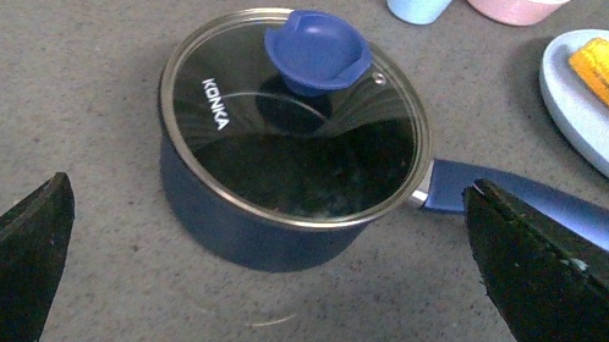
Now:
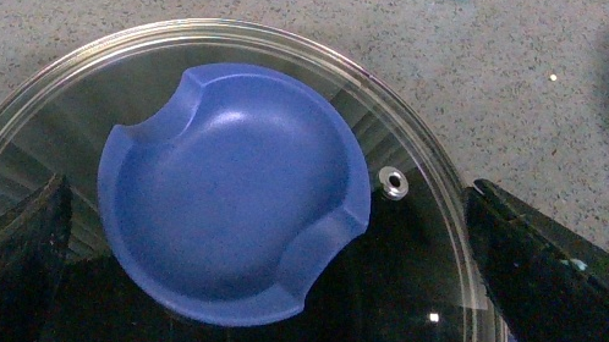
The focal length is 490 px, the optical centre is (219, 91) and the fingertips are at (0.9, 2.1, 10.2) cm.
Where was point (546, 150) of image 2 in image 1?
[473, 113]
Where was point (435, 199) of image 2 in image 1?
[402, 98]
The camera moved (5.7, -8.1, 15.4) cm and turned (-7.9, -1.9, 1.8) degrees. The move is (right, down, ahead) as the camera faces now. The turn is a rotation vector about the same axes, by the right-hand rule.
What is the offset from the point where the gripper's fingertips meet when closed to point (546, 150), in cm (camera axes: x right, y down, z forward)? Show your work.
Same point in image 1: (473, 113)
Lens distortion: small
With the camera's turn undone = (473, 113) rotated by (7.9, 1.9, -1.8) degrees = (495, 37)
Disparity in y = 37 - 150 = -113 px
Pixels from centre = 37 - 91 = -54 px
Depth = (focal length × move down - pixels from centre × move ahead) / disparity = (490 × (-8.1) - (-54) × 15.4) / (-113) = (-3969 - (-831.6)) / (-113) = -3137.4 / (-113) = 27.8 cm
Right of the camera ≈ 18.8 cm
Down from the camera ≈ 3.4 cm
Offset = (right, down, depth) - fingertips = (18.8, 3.4, 27.8) - (0.9, 2.1, 10.2) = (17.9, 1.3, 17.6) cm
Would the fingertips close on that exact spot? no
